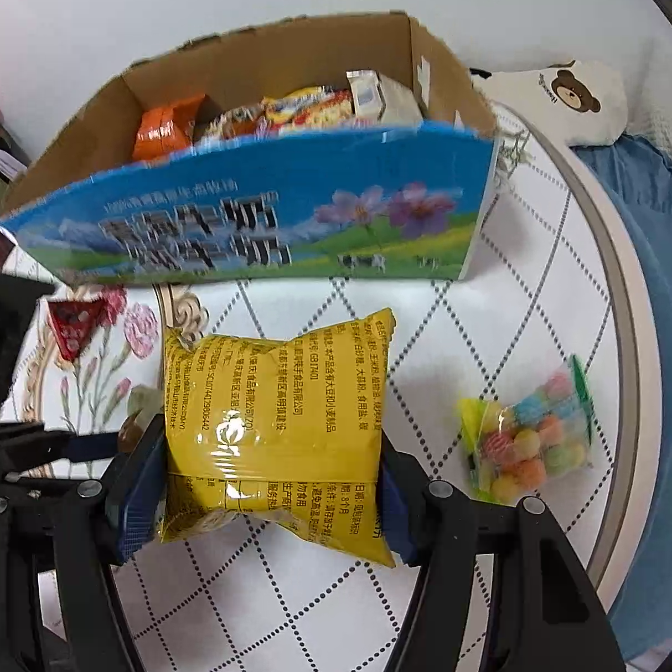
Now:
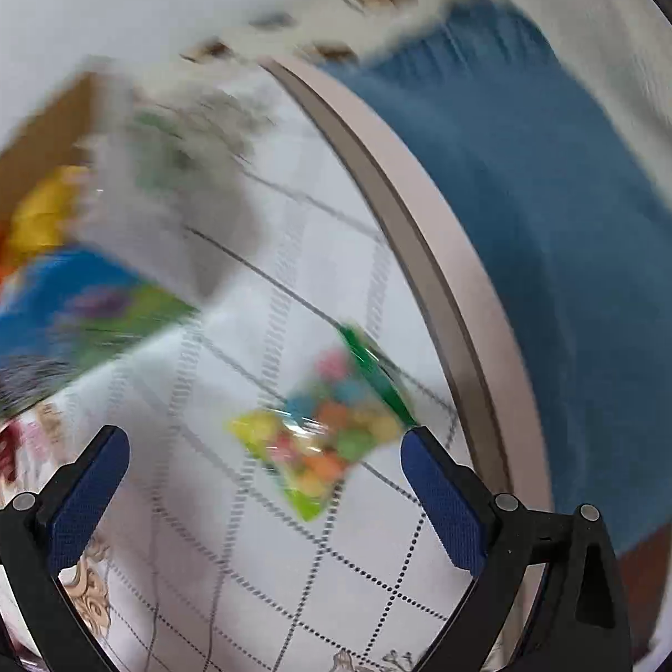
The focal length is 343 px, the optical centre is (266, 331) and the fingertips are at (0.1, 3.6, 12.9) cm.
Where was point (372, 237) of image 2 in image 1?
[603, 297]
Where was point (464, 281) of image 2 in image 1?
[647, 369]
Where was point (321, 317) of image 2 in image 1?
[556, 344]
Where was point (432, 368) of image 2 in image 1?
[612, 423]
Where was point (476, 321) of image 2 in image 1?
[646, 401]
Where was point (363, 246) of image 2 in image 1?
[596, 303]
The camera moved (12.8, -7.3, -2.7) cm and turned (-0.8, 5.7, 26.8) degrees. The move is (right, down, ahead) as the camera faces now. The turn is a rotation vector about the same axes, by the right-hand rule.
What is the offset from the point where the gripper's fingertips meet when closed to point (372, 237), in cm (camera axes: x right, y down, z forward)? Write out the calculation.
Same point in image 1: (603, 297)
Lens distortion: too large to triangulate
Estimated depth ≈ 20.6 cm
Right of the camera ≈ 6.8 cm
Down from the camera ≈ -6.0 cm
Offset = (right, down, depth) - fingertips = (6.8, -6.0, 20.6) - (0.1, 3.6, 12.9) = (6.7, -9.6, 7.7) cm
Between the fingers? no
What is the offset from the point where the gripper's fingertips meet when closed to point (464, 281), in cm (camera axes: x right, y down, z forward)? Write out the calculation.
Same point in image 1: (647, 369)
Lens distortion: too large to triangulate
Estimated depth ≈ 17.3 cm
Right of the camera ≈ 11.5 cm
Down from the camera ≈ -2.9 cm
Offset = (right, down, depth) - fingertips = (11.5, -2.9, 17.3) - (0.1, 3.6, 12.9) = (11.4, -6.5, 4.4) cm
Between the fingers? no
